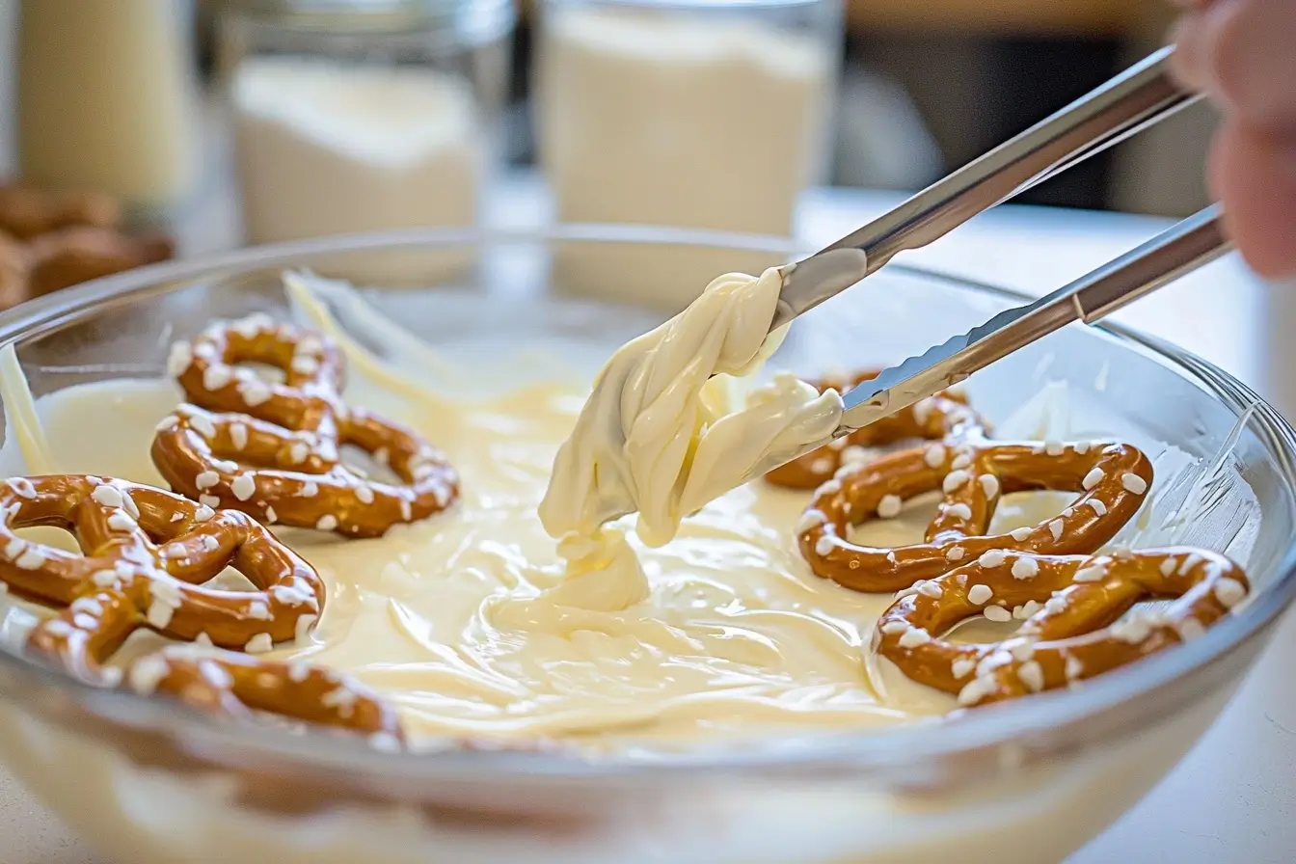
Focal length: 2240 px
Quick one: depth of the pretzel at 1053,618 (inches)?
15.3 in
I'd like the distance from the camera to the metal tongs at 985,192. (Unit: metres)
0.387 m
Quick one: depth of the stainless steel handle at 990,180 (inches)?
15.1 in
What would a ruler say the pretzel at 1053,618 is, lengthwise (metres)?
0.066 m
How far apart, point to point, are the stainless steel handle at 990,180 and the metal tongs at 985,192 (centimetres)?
0.3 cm
